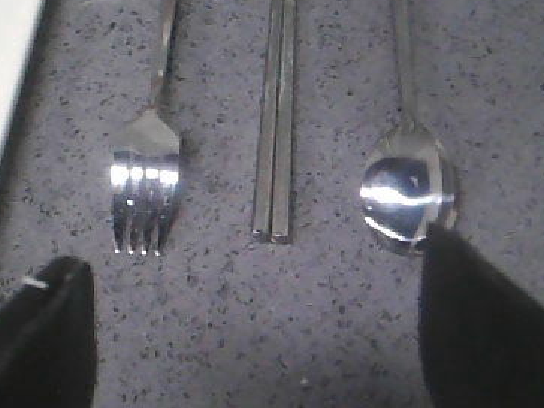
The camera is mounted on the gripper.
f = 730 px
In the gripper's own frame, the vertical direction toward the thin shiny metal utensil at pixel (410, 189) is down.
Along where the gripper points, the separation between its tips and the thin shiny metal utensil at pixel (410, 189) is 14.7 cm.
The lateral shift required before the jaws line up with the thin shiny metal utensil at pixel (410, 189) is 5.6 cm right.
